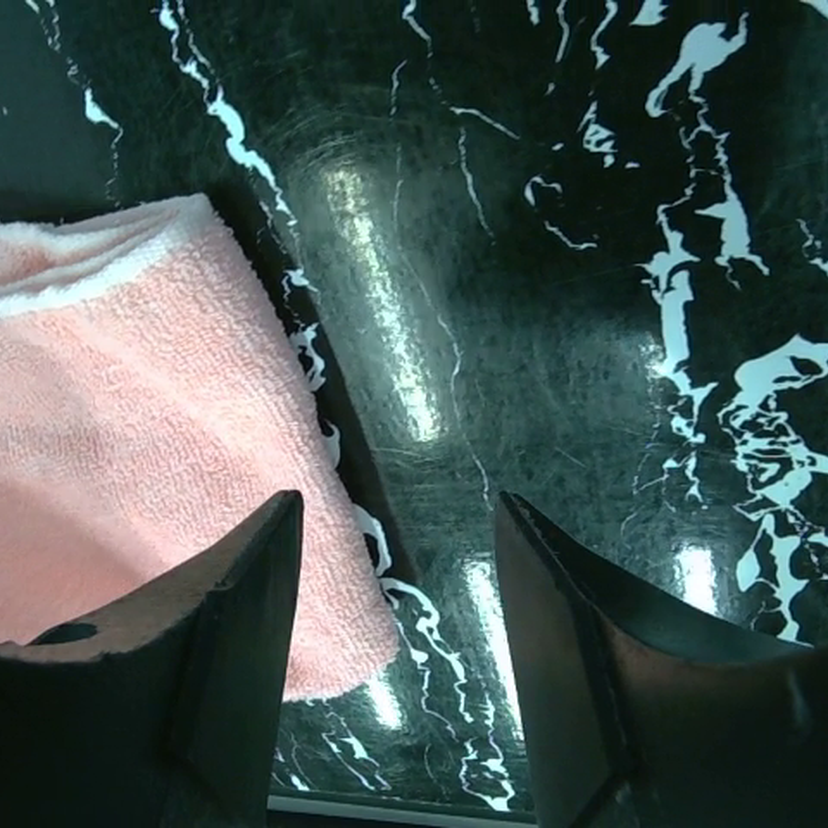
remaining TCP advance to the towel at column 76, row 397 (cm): 7.0
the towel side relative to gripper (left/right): left
